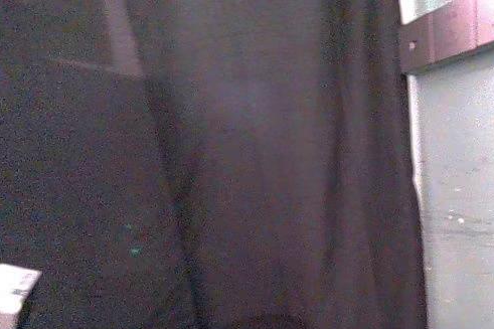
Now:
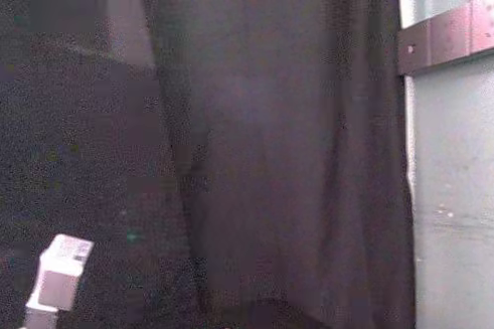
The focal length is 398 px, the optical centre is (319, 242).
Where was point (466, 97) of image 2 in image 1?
[473, 93]
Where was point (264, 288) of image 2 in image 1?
[266, 301]
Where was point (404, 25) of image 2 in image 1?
[405, 21]
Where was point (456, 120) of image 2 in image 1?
[463, 119]
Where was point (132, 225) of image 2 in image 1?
[125, 241]
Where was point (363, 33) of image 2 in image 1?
[362, 31]
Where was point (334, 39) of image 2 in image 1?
[331, 39]
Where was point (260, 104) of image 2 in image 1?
[255, 110]
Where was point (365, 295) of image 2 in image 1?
[373, 306]
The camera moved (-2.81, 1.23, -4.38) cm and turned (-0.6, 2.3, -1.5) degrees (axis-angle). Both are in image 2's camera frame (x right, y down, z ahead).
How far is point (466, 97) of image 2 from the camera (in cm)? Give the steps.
Same point in image 1: (473, 93)
Lens distortion: small
Without the rotation = (473, 93) rotated by (0.6, -2.3, 1.5) degrees = (459, 94)
Parallax in x = 459 - 466 = -7 px, too small to triangulate
Estimated depth: about 75.3 cm
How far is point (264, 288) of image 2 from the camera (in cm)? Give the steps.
Same point in image 1: (266, 301)
Lens distortion: small
Without the rotation = (266, 301) rotated by (0.6, -2.3, 1.5) degrees = (248, 295)
Parallax in x = 248 - 264 = -16 px
Pixels from centre = 248 - 319 = -71 px
Depth = (focal length * move right - pixels from centre * move ahead) / parallax = (398 * (-2.81) - (-71) * (-4.38)) / (-16) = (-1118.38 - 310.98) / (-16) = -1429.36 / (-16) = 89.3 cm
